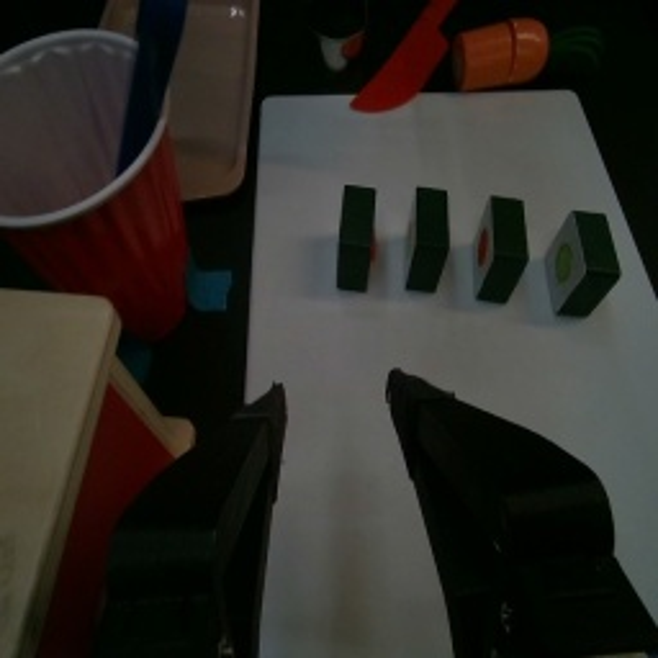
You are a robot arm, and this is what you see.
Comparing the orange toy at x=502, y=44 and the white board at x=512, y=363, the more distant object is the orange toy.
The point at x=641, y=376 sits 24.6cm from the camera.
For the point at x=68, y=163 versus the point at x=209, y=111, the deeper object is the point at x=209, y=111.
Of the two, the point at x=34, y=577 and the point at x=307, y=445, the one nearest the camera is the point at x=34, y=577.
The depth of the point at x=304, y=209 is 29.4cm.
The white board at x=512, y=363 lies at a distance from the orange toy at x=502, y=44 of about 21.3cm.
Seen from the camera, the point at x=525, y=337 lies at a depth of 25.5cm.
